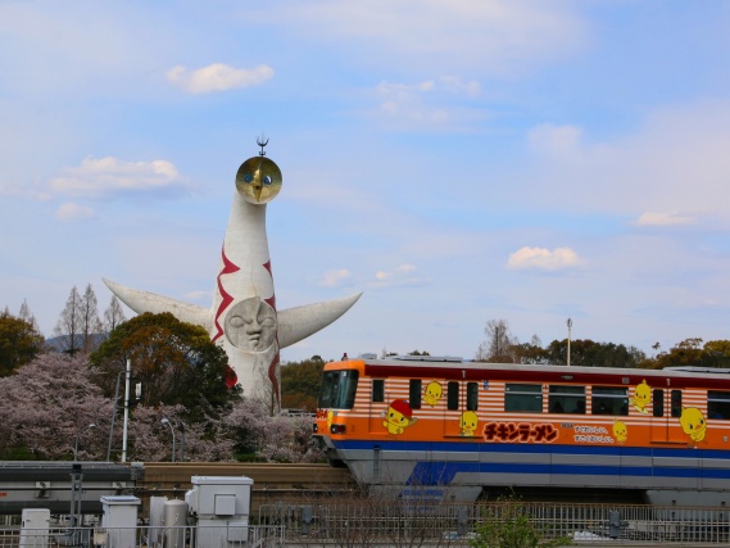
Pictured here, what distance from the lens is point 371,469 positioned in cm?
2863

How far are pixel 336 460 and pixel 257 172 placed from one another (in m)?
37.8

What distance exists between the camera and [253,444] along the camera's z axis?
5507cm

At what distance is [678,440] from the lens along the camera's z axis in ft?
97.9

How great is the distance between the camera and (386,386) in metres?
28.7

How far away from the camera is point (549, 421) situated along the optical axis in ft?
96.1

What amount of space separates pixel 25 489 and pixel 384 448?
8342 mm

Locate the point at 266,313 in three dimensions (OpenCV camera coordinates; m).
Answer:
(-5.39, 2.17, 65.63)

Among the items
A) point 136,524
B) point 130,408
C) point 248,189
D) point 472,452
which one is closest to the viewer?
point 136,524

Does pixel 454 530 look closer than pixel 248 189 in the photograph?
Yes

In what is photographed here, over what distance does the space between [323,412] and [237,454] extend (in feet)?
75.8

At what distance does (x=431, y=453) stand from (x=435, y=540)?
14.5 ft

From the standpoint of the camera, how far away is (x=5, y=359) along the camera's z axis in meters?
74.6

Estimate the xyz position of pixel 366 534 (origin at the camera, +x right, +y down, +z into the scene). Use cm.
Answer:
(2, 502, 2322)

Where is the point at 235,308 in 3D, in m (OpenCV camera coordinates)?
(-7.03, 1.88, 65.17)

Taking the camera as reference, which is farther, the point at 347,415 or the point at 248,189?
the point at 248,189

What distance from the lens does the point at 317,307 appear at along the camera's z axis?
71158mm

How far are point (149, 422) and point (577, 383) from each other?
28349 millimetres

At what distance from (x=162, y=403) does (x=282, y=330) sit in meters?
15.2

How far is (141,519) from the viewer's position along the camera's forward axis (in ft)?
87.8

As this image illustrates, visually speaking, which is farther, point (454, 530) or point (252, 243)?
point (252, 243)

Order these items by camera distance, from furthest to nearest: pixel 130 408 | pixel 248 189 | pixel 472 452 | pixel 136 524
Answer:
pixel 248 189 > pixel 130 408 > pixel 472 452 > pixel 136 524

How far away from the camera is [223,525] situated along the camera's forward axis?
23.5 m
